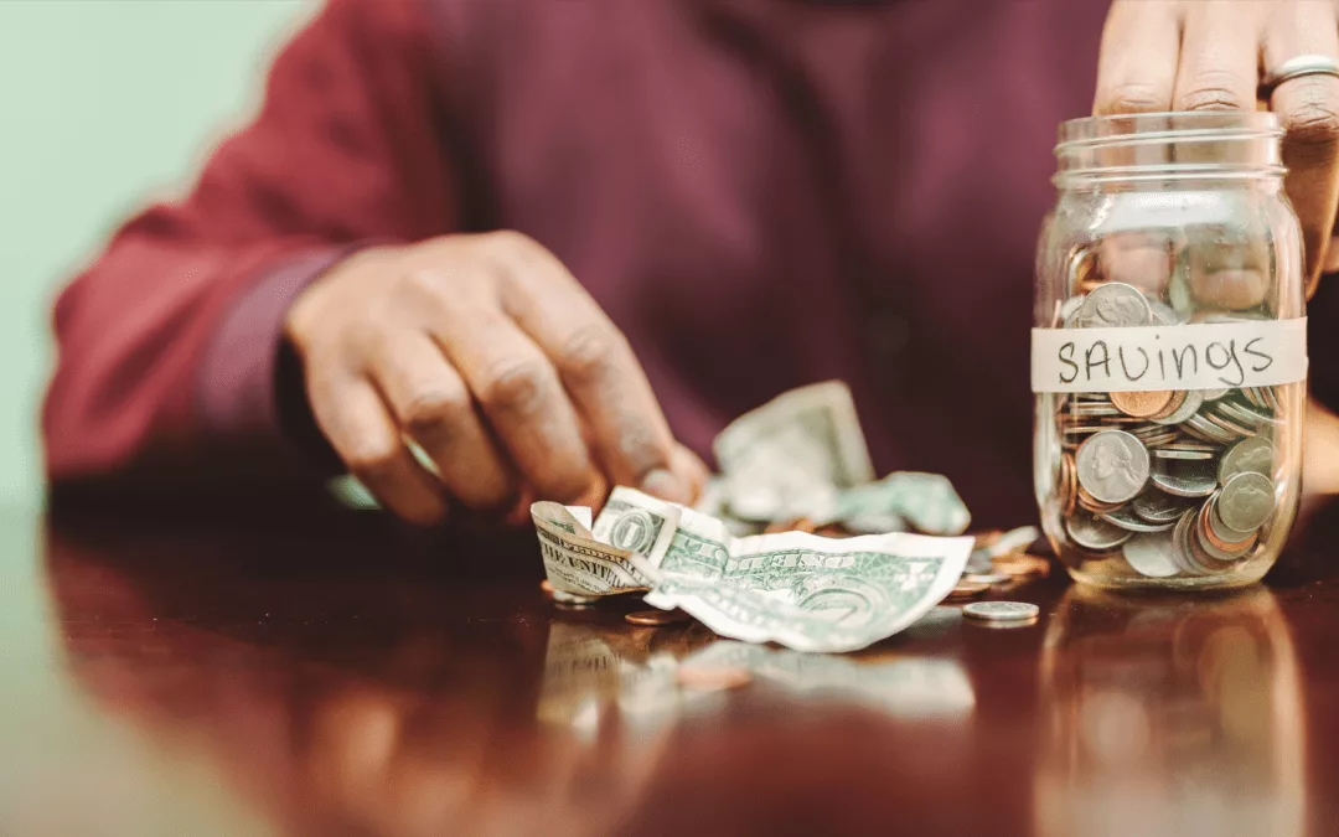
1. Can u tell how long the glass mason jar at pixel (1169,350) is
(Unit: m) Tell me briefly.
I'd put the glass mason jar at pixel (1169,350) at 0.138m.
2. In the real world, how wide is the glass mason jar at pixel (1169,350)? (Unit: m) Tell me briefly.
Around 0.079m across.
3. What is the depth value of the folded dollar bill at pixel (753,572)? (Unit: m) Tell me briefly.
The depth is 0.521m.
